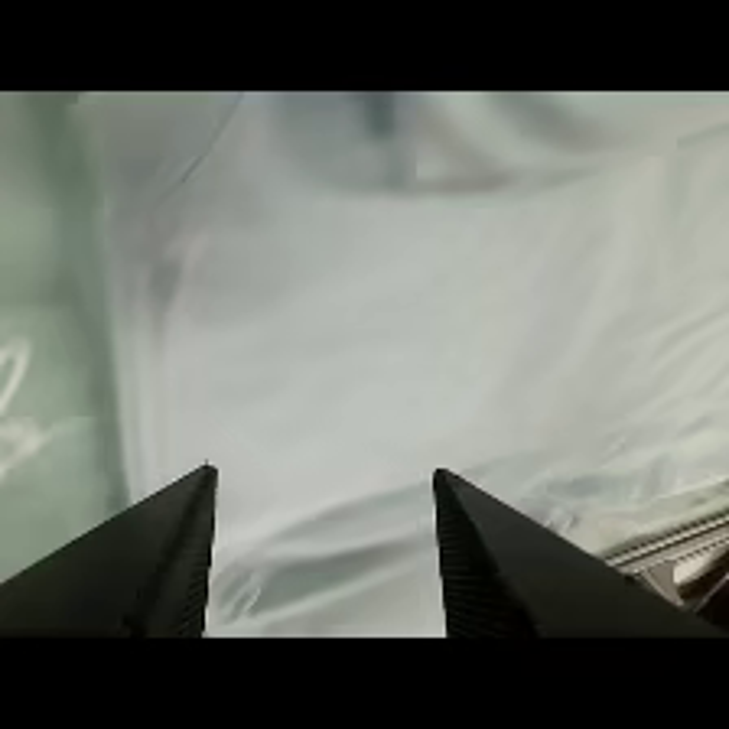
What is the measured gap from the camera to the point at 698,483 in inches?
18.92

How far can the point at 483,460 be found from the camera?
31.7 centimetres

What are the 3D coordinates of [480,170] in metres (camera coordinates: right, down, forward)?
(0.037, -0.055, 0.207)

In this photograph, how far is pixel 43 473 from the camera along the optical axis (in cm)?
20.2

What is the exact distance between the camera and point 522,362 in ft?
0.92

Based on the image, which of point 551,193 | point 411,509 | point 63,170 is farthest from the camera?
point 411,509

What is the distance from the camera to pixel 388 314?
0.23 metres

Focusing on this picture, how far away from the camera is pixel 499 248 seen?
232 millimetres

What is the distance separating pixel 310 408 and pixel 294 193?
0.08 m

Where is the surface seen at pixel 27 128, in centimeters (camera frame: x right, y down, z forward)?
(-5.7, -4.5, 14.2)

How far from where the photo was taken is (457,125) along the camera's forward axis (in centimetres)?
19.2

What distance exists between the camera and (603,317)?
28.9cm

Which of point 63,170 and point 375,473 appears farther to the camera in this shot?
point 375,473

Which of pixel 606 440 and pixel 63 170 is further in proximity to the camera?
pixel 606 440

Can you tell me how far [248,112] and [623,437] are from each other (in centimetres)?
27.5

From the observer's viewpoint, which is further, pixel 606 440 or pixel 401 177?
pixel 606 440

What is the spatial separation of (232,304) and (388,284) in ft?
0.15

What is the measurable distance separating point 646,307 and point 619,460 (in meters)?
0.12

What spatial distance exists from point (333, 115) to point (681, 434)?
31.3 centimetres

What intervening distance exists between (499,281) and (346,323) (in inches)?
2.16

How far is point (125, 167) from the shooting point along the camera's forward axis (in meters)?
0.16

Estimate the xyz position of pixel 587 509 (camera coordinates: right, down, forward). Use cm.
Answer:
(13.1, 7.0, 41.5)

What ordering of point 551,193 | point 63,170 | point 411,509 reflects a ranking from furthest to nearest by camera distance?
1. point 411,509
2. point 551,193
3. point 63,170
